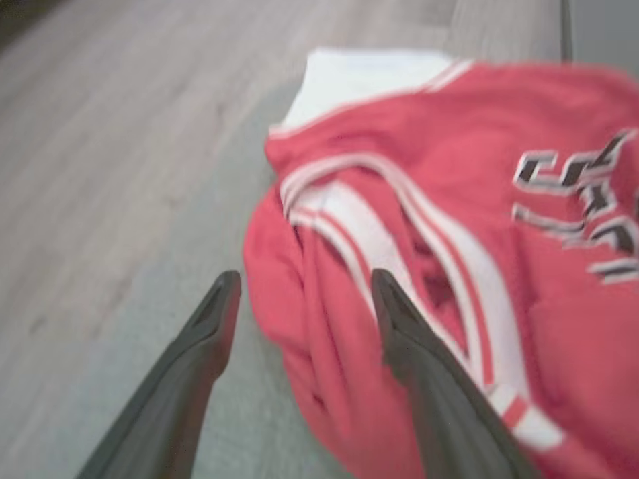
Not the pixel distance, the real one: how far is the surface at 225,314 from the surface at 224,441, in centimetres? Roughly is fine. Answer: 10
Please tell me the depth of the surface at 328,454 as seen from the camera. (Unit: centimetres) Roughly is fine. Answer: 13
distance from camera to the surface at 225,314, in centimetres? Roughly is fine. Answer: 8
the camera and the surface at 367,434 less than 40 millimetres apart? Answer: No
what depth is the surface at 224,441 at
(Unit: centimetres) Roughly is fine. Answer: 14
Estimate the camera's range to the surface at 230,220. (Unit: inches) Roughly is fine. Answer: 8
